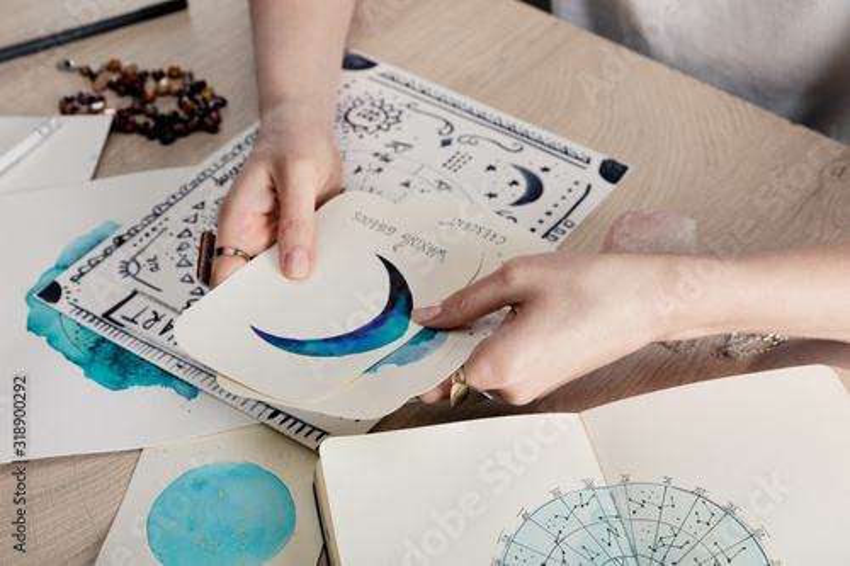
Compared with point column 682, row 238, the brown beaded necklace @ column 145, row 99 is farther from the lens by 12.9 cm.
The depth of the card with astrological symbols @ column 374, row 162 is 84.5 cm.
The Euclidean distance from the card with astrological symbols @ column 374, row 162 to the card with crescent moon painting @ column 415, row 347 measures 19.0 cm.
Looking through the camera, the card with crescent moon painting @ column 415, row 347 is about 70.3 cm away.
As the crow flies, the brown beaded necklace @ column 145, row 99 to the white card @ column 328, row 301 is 26.6 cm.
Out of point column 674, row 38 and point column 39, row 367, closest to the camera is point column 39, row 367.
